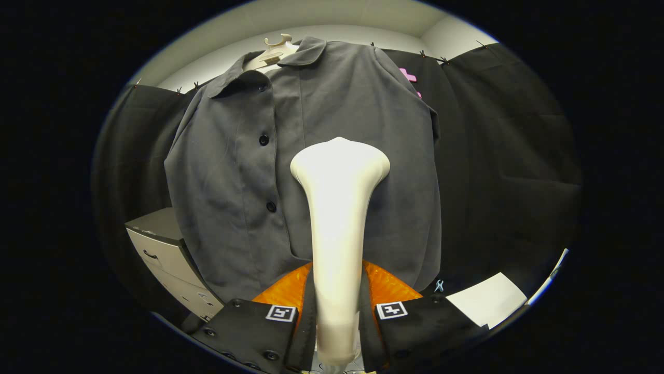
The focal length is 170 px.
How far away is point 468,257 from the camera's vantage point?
0.789 metres

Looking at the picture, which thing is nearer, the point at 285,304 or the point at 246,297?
the point at 285,304

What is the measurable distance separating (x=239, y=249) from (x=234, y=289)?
0.109m

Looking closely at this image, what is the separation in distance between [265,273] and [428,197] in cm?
26.5

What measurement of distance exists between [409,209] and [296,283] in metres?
0.161

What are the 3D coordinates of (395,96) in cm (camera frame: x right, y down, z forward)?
(7.9, -14.9, 18.1)

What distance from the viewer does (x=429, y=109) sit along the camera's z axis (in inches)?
6.61

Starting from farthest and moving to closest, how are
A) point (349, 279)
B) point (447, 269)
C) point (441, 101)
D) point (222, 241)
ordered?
1. point (447, 269)
2. point (441, 101)
3. point (222, 241)
4. point (349, 279)

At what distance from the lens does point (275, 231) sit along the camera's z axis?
0.213 m

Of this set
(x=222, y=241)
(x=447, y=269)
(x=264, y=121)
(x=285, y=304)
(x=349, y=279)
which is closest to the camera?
(x=285, y=304)

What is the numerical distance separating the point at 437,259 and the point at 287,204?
28.4cm

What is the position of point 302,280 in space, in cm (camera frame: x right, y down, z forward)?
(-2.4, 7.2, 10.8)

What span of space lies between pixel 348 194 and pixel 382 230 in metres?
0.108

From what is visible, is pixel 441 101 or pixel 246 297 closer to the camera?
pixel 246 297

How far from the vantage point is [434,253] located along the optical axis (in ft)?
0.817

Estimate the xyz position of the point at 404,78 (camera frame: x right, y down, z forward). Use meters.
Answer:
(0.100, -0.191, 0.173)

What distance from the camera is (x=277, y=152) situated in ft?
0.678

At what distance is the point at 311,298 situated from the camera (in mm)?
83

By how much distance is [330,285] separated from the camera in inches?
3.92

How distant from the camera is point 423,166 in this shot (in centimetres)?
18.1

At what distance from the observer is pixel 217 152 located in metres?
0.215

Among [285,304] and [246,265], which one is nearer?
[285,304]

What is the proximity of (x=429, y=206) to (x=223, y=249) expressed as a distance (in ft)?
1.050
